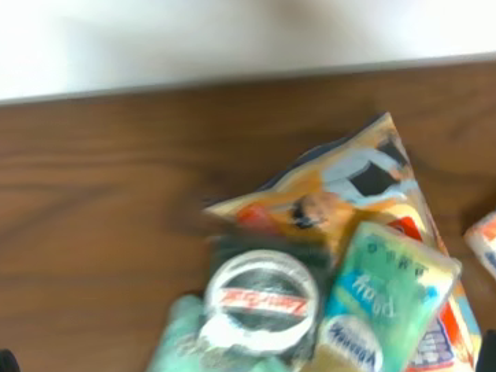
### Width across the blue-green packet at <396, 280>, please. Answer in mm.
48 mm

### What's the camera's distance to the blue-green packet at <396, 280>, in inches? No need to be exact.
8 in

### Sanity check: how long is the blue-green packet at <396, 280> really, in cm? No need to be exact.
7 cm

